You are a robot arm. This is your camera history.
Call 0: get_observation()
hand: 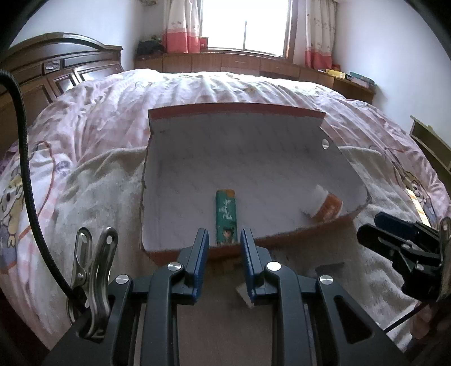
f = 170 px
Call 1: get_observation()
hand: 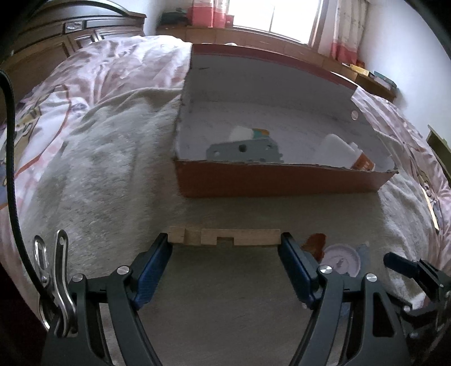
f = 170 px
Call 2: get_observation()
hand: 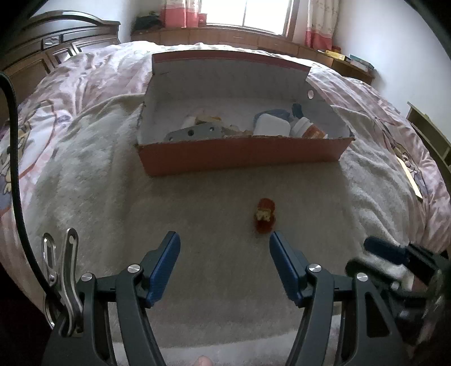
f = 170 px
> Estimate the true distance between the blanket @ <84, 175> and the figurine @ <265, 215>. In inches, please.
8.1
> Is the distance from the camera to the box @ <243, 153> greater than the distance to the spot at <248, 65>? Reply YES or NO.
NO.
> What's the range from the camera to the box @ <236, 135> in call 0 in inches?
9.8
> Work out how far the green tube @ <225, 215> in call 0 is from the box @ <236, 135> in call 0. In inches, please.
4.9
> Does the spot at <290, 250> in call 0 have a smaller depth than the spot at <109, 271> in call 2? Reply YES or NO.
NO.
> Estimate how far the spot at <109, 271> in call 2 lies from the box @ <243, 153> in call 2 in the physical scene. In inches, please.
6.8
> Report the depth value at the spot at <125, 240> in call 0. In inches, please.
6.6
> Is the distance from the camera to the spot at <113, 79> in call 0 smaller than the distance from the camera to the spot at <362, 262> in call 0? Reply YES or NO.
NO.
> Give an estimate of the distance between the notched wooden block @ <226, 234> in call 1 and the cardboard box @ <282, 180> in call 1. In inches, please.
2.4
